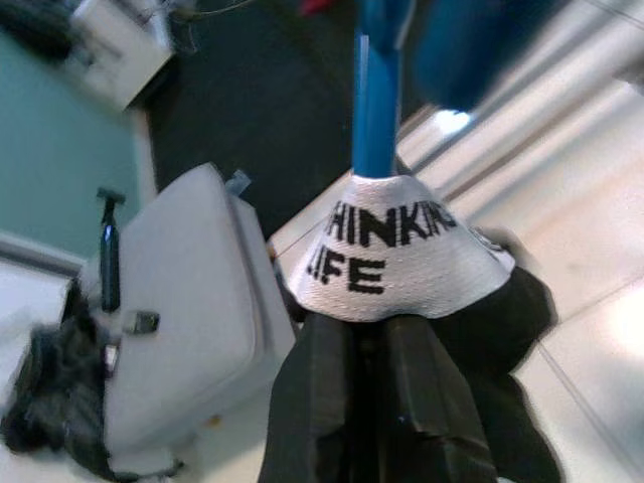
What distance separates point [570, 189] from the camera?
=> 0.759m
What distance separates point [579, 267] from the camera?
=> 0.709m
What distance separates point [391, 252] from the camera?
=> 0.081m
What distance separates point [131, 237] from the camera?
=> 0.937m
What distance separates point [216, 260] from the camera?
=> 0.762m
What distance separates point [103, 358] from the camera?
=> 0.799m
